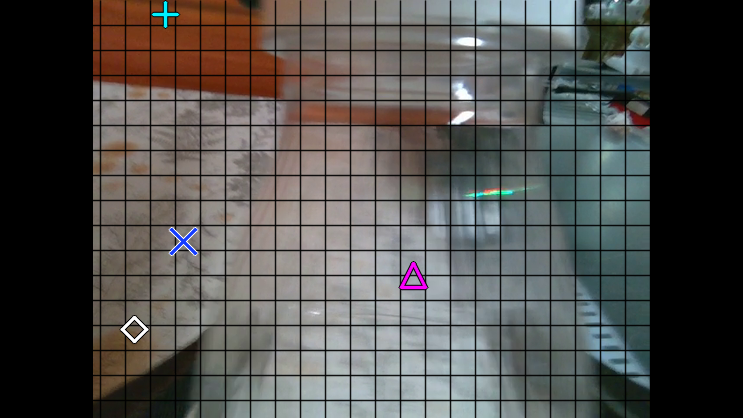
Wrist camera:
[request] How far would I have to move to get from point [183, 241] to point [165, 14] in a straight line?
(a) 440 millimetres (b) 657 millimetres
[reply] a
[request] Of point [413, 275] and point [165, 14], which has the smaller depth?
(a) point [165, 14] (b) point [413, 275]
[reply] b
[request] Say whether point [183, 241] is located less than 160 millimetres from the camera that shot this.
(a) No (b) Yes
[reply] a
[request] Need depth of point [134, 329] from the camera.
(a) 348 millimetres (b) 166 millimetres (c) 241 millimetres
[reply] c
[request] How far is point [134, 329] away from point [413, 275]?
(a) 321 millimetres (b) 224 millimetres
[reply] b
